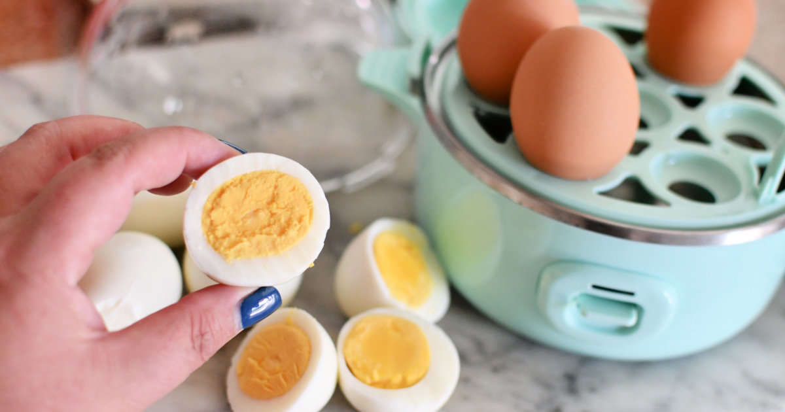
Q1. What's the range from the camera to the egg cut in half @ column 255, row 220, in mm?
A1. about 243 millimetres

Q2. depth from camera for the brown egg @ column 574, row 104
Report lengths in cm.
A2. about 27.1 centimetres

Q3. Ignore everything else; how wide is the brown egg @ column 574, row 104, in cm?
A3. about 4.8 centimetres

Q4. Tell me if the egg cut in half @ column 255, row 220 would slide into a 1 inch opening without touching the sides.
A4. nope

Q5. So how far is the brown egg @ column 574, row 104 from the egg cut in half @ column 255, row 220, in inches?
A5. about 4.8 inches

